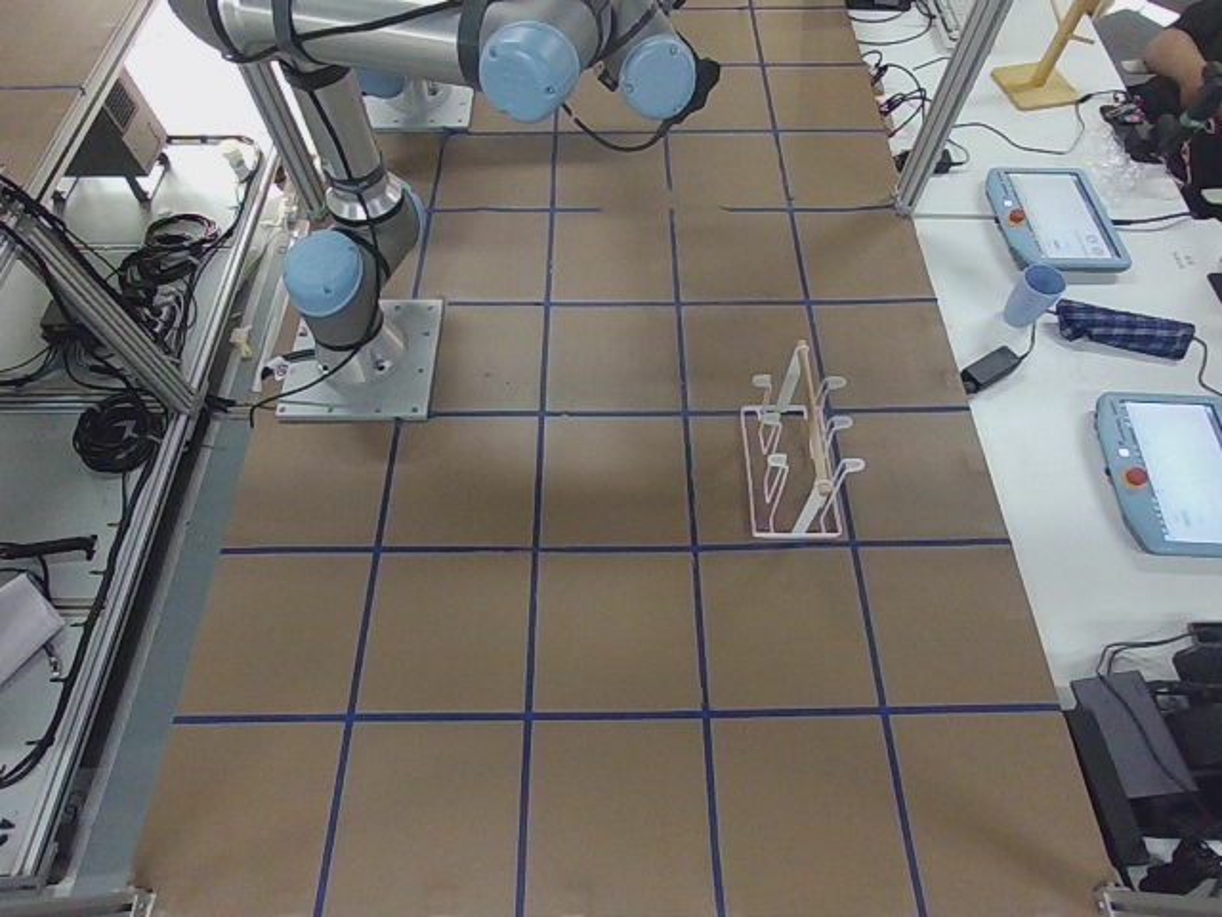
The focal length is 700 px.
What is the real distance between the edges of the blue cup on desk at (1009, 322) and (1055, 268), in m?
0.124
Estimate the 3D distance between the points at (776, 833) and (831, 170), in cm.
124.0
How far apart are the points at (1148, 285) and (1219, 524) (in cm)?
53.8
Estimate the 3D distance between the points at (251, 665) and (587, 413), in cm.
62.0
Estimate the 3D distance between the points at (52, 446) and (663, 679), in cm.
186.5
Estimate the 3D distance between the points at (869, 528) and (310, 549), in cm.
84.8
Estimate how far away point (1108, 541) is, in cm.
114.5
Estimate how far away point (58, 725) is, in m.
1.562
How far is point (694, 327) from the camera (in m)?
1.267
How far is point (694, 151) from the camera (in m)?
1.506
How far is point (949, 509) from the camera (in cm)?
108.7
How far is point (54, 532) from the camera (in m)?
1.785
